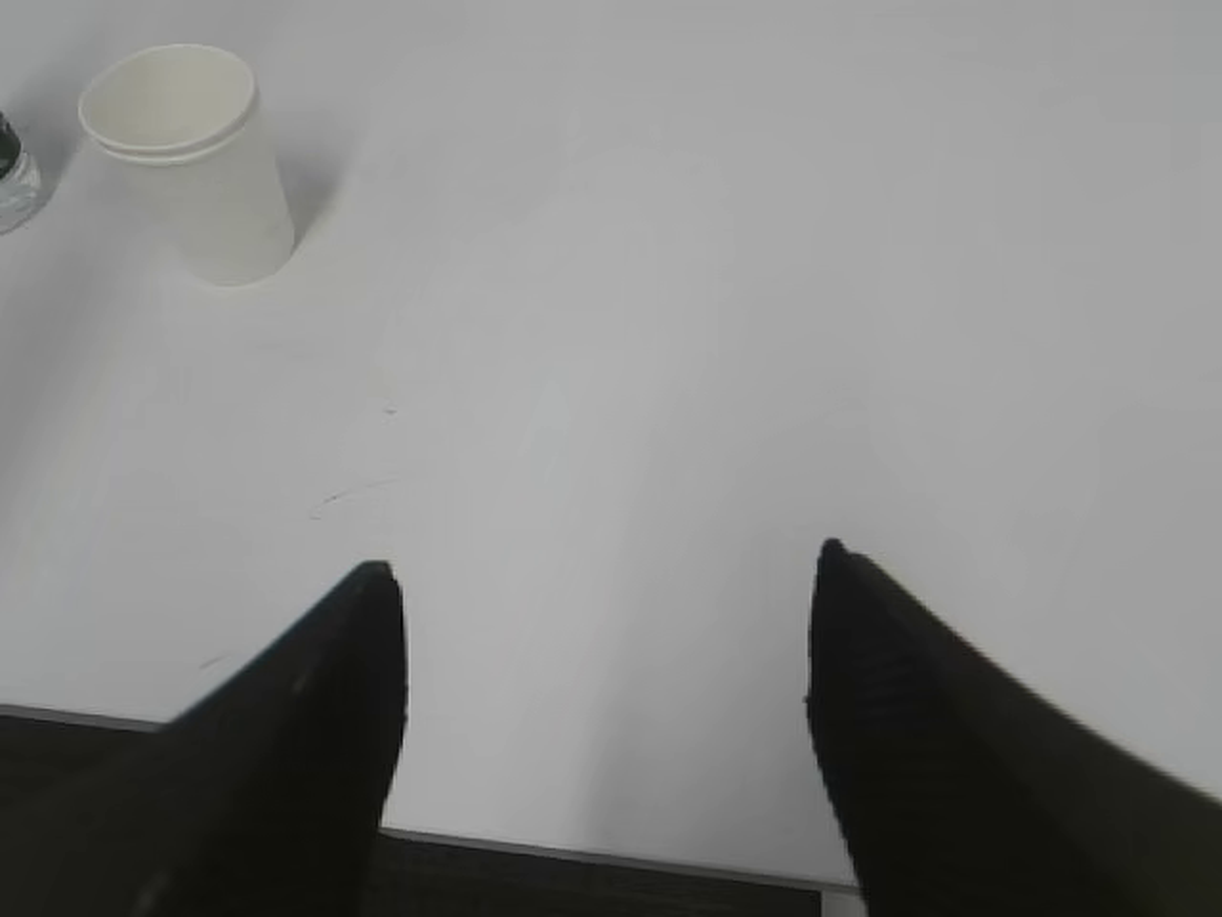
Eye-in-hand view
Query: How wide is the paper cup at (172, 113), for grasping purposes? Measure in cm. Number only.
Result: 6.0
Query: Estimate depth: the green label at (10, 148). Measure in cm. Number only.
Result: 46.5
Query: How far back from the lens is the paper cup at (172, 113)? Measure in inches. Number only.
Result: 16.7
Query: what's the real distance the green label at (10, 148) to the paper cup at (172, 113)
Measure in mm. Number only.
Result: 107
